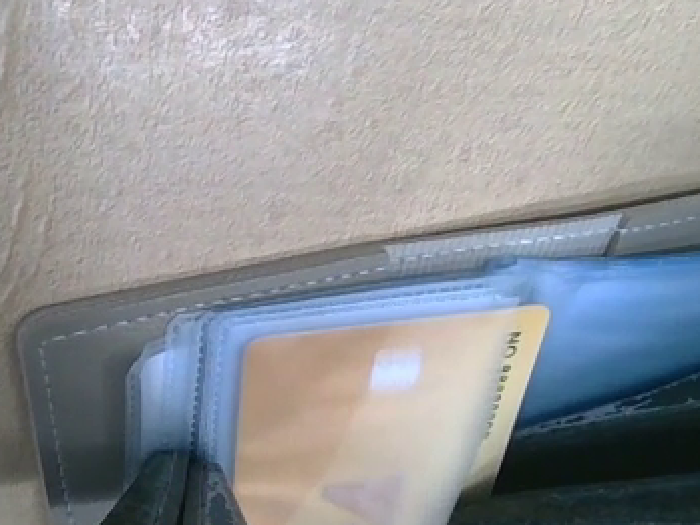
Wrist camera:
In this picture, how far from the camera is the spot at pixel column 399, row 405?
6.0 inches
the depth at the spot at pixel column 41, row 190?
4.2 inches
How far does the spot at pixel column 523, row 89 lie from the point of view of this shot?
5.3 inches
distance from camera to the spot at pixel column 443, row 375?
6.0 inches
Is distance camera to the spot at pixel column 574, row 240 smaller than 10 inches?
Yes
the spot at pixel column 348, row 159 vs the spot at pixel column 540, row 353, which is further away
The spot at pixel column 540, row 353
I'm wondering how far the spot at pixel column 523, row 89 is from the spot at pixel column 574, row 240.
1.3 inches
